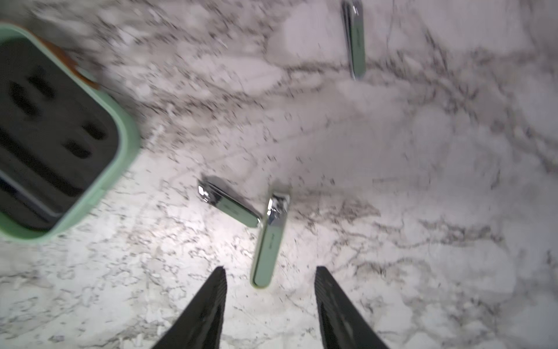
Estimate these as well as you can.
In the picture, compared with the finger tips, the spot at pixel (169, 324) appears lower.
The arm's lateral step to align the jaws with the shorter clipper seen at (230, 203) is 4 cm to the left.
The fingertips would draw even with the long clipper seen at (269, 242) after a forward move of 6 cm.
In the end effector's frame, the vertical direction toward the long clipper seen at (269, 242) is down.
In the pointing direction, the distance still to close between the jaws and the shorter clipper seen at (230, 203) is 7 cm.
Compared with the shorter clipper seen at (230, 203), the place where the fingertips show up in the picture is lower.
